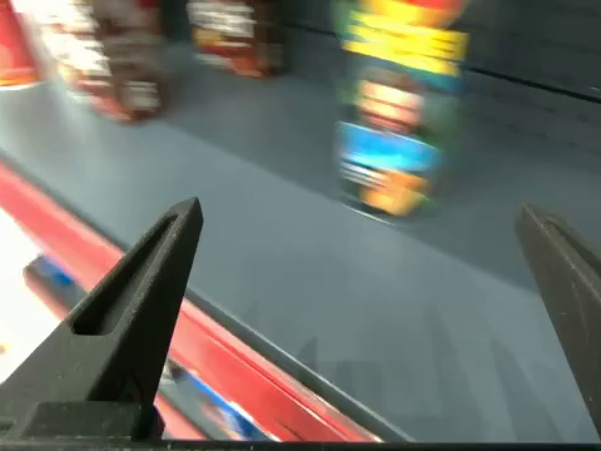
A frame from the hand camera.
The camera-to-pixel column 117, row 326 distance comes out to 8.1 centimeters.
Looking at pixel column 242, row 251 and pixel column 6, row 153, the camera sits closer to pixel column 242, row 251.
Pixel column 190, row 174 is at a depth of 32.0 centimeters.
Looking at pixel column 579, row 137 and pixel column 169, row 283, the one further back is pixel column 579, row 137.
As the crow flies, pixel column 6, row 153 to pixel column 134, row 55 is 13.1 centimeters.
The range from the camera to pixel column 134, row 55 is 34.8 centimeters.
